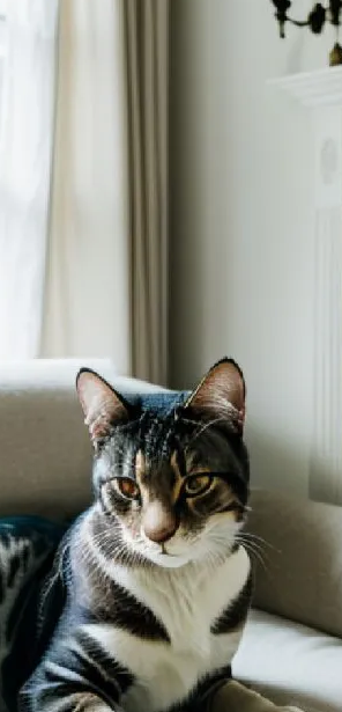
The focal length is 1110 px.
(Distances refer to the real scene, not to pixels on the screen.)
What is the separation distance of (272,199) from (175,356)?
610 millimetres

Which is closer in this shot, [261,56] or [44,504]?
[44,504]

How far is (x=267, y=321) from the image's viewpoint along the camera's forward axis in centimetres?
303

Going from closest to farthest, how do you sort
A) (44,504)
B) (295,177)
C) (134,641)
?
(134,641) < (44,504) < (295,177)

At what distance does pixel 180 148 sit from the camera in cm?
330

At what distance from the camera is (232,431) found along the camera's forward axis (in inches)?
66.4

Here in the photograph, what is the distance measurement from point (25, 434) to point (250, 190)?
1135mm

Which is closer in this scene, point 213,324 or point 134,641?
point 134,641

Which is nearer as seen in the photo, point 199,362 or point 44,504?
point 44,504

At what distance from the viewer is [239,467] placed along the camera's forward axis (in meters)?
1.68

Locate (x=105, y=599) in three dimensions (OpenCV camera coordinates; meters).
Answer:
(-0.10, 0.36, 1.68)

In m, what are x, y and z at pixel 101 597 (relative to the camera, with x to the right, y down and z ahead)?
(-0.11, 0.36, 1.68)

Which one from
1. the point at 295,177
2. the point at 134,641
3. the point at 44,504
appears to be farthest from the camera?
the point at 295,177

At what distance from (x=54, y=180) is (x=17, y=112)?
209 mm

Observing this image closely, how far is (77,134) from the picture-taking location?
307 cm

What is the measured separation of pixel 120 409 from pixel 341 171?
50.3 inches

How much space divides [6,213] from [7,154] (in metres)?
0.16

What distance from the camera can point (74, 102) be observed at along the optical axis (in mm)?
3058

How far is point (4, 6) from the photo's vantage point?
3069 mm

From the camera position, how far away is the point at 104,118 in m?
3.08

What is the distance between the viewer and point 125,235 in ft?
10.2

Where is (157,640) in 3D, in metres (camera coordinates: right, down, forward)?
(-0.02, 0.42, 1.66)

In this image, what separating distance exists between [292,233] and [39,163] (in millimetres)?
705
